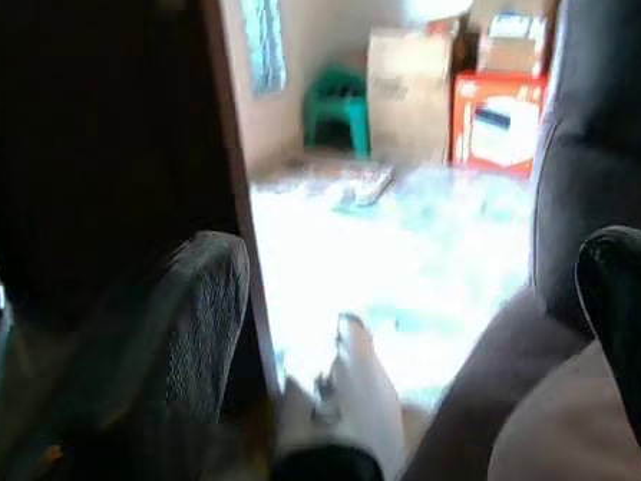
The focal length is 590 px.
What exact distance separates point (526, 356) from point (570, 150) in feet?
0.700

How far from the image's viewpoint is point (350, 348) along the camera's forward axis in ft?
3.471

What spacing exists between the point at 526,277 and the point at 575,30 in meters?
0.264

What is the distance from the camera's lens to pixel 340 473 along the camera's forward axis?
90.8 cm

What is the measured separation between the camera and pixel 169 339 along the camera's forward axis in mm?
71

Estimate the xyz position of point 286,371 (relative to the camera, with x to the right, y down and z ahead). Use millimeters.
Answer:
(-61, 234, 1064)

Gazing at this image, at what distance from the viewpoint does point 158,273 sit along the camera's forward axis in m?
0.083

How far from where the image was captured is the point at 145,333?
0.069 m

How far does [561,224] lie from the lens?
1.854 ft

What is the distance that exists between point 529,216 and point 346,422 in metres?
0.464

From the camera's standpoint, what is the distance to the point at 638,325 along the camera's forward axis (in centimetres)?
8.1

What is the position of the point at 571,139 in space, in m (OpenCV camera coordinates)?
(0.256, -0.102, 0.569)

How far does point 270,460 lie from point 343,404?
0.138 metres

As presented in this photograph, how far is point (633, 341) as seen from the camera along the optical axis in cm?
8.4

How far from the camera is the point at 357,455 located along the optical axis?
2.926 ft

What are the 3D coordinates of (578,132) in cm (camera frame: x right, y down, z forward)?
(26.0, -10.8, 56.0)
